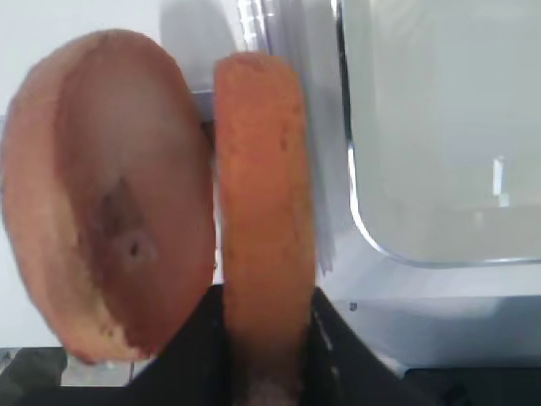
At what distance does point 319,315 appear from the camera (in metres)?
0.099

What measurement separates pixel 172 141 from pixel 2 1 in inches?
3.59

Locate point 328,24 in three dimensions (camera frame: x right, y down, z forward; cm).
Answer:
(2.0, -6.1, 16.6)

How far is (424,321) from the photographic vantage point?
0.495 metres

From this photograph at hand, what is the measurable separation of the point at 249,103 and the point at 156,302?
2.56 inches

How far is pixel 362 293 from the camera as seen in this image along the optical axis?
22.1 centimetres

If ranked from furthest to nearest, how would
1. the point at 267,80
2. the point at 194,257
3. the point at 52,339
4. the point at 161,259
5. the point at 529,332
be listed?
the point at 529,332
the point at 52,339
the point at 194,257
the point at 161,259
the point at 267,80

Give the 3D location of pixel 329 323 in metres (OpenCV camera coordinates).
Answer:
(0.012, 0.024, 0.096)

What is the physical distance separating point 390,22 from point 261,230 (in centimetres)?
10.9

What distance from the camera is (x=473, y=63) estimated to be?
0.545 feet

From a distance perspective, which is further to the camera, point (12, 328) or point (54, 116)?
point (12, 328)

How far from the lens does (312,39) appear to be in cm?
16.9

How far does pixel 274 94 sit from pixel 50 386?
0.954ft

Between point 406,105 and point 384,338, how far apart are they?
1.275 feet

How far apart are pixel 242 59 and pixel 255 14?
0.073m

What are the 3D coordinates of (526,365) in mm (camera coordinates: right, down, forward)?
(252, 160, 491)

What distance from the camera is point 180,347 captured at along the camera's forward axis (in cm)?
8.7

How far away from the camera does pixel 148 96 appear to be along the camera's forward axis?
5.53 inches

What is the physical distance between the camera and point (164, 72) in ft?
0.498

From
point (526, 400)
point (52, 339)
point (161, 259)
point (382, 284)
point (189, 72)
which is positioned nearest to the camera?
point (161, 259)

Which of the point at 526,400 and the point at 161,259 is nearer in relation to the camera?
the point at 161,259

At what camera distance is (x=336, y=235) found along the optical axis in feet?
0.678

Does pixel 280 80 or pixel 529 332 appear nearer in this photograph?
pixel 280 80
